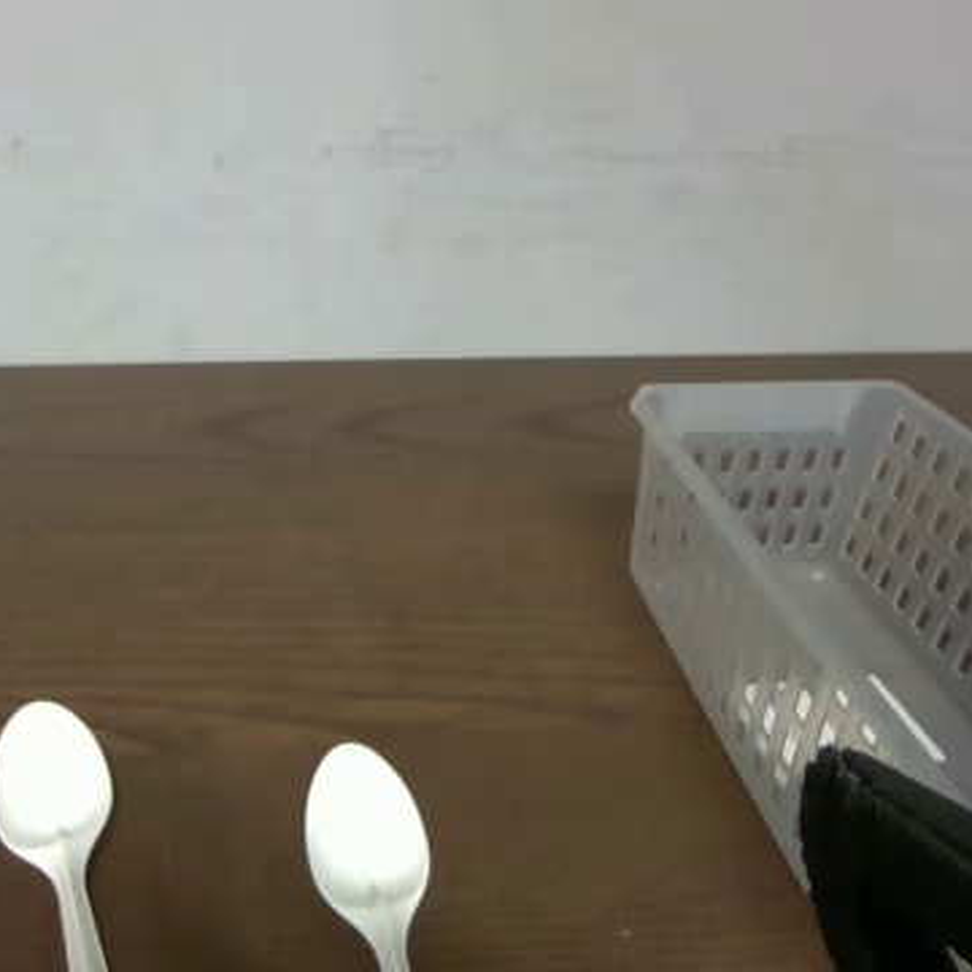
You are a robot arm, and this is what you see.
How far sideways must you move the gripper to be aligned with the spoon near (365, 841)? Maybe 0.4 cm to the left.
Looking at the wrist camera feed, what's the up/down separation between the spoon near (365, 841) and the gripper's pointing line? 14.9 cm down.
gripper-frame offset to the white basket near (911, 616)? Move 22.8 cm to the right, 14.3 cm down and 24.2 cm forward.
